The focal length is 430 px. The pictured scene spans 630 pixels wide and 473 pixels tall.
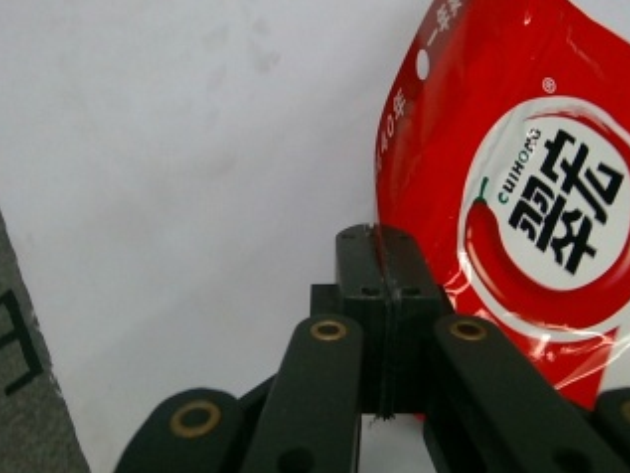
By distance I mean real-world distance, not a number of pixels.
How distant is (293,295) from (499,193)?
6.9 centimetres

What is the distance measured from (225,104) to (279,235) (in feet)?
0.213

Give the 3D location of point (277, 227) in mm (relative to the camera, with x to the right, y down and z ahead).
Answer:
(-13, -3, 149)

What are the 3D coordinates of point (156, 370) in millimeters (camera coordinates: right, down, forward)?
(-48, 41, 132)

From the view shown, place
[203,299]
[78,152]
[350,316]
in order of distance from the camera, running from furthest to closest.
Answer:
[78,152], [203,299], [350,316]

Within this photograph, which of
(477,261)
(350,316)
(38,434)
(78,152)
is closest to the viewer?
(350,316)

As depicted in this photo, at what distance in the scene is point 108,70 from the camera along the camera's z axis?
0.192 metres

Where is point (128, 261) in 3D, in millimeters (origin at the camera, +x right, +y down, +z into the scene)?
(-64, 9, 150)

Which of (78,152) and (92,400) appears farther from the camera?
(78,152)

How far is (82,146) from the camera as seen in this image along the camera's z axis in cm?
17.5

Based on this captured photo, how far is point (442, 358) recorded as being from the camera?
0.068m

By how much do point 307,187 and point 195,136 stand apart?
5.1 centimetres

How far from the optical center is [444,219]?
0.117 m

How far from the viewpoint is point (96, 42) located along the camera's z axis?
0.660 feet

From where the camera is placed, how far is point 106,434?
4.97 inches

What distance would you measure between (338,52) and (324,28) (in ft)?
0.053

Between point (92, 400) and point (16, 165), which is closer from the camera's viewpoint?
point (92, 400)

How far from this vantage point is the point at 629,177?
4.59 inches

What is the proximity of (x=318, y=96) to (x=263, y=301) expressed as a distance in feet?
0.281

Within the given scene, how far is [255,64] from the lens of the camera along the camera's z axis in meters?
0.184

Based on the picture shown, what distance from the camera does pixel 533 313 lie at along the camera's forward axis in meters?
0.105

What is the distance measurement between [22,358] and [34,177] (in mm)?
828
